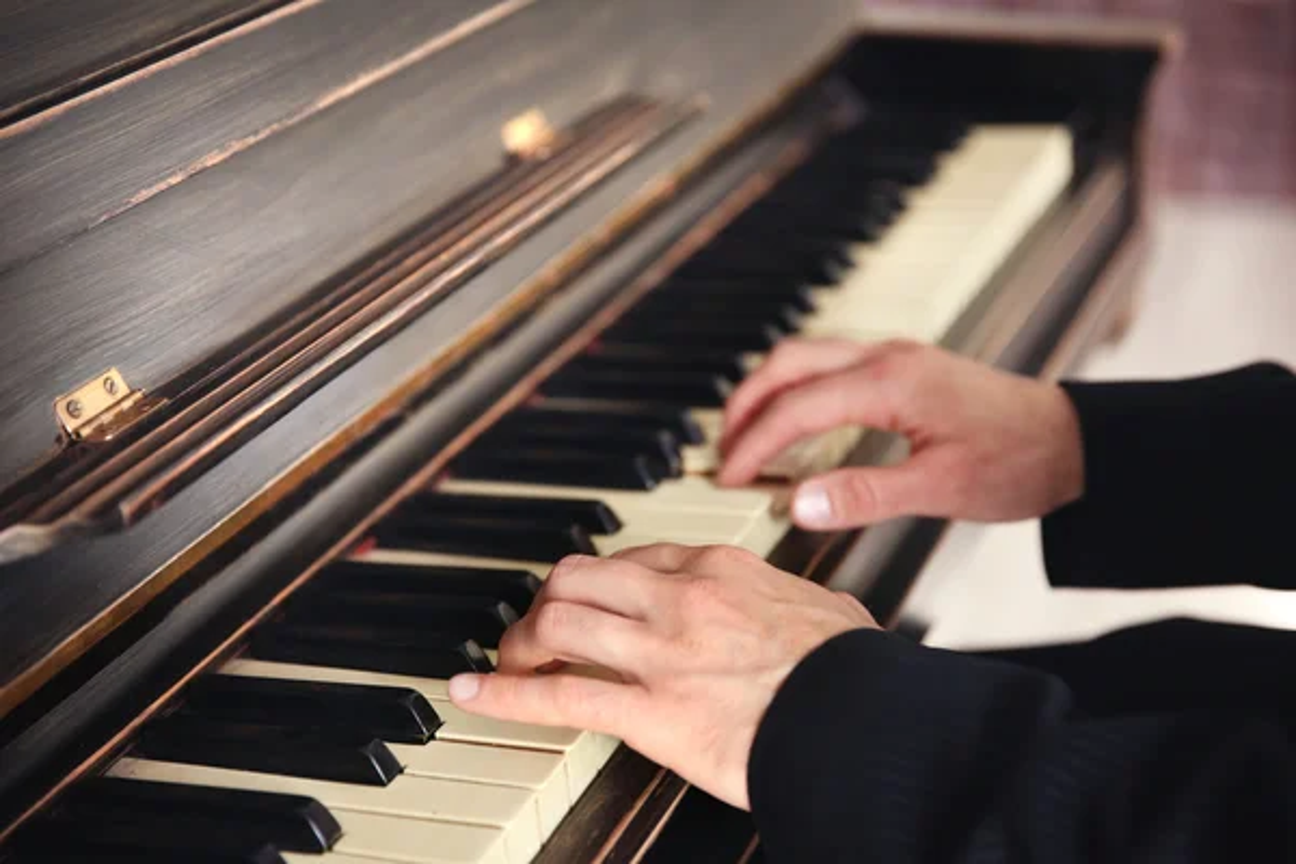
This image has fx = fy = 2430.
1. If you measured the black piano key located at (186, 817) with a tape, what would you get along its longest side, in cm? Digits only.
9.2
2. What is the distance between the camera and the black piano key located at (186, 817), in cm? Digits only.
73.2
